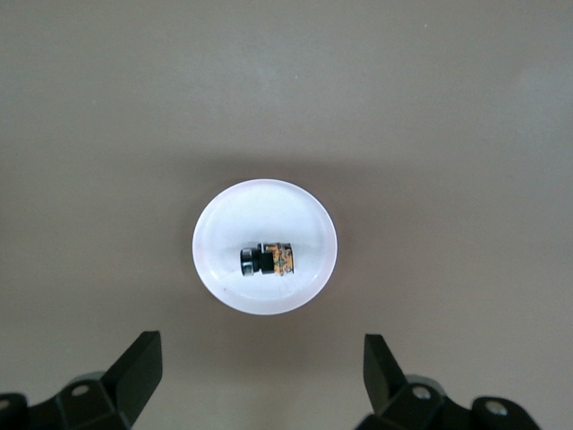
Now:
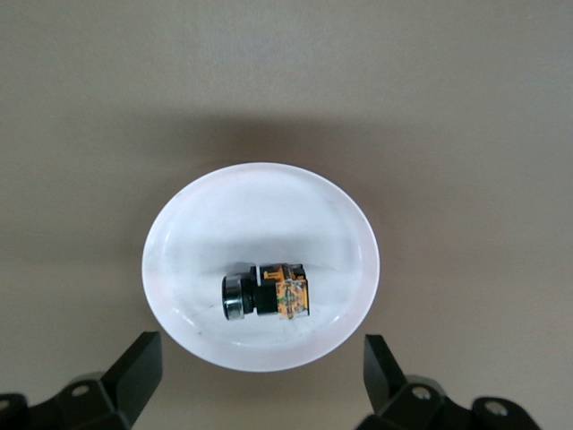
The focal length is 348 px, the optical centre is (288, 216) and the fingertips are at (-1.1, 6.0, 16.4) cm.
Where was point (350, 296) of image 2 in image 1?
[320, 265]
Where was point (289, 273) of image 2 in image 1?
[281, 247]
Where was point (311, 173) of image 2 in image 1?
[295, 186]
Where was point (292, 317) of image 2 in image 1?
[283, 274]
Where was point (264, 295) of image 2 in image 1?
[266, 259]
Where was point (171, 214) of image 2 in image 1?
[210, 210]
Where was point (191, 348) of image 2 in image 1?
[220, 297]
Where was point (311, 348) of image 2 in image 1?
[296, 300]
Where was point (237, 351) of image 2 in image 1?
[249, 302]
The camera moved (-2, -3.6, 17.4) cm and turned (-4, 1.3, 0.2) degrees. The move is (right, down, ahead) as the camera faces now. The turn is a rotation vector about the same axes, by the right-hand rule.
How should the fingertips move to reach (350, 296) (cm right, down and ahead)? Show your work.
Match in image 1: (320, 265)
Lens distortion: small
Without the rotation = (320, 265) rotated by (4, -1.3, -0.2) degrees = (312, 240)
Shift in y = 240 - 296 = -56 px
Pixels from centre = 240 - 216 = 24 px
Depth = (focal length * move down - pixels from centre * move ahead) / shift = (348 * (-3.6) - 24 * 17.4) / (-56) = (-1252.8 - 417.6) / (-56) = -1670.4 / (-56) = 29.8 cm
Right of the camera = (x - centre x) * depth / focal length = (350 - 288) * 29.8 / 348 = 5.3 cm
Down from the camera = (y - centre y) * depth / focal length = (296 - 216) * 29.8 / 348 = 6.9 cm
Offset = (right, down, depth) - fingertips = (5.3, 6.9, 29.8) - (-1.1, 6.0, 16.4) = (6.4, 0.9, 13.4) cm
Between the fingers? no
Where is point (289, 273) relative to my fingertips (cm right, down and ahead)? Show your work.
Match in image 1: (281, 247)
Lens distortion: small
Without the rotation = (281, 247) rotated by (4, -1.3, -0.2) degrees = (273, 223)
Shift in y = 223 - 273 = -50 px
Pixels from centre = 223 - 216 = 7 px
Depth = (focal length * move down - pixels from centre * move ahead) / shift = (348 * (-3.6) - 7 * 17.4) / (-50) = (-1252.8 - 121.8) / (-50) = -1374.6 / (-50) = 27.5 cm
Right of the camera = (x - centre x) * depth / focal length = (289 - 288) * 27.5 / 348 = 0.1 cm
Down from the camera = (y - centre y) * depth / focal length = (273 - 216) * 27.5 / 348 = 4.5 cm
Offset = (right, down, depth) - fingertips = (0.1, 4.5, 27.5) - (-1.1, 6.0, 16.4) = (1.2, -1.5, 11.1) cm
Between the fingers? no
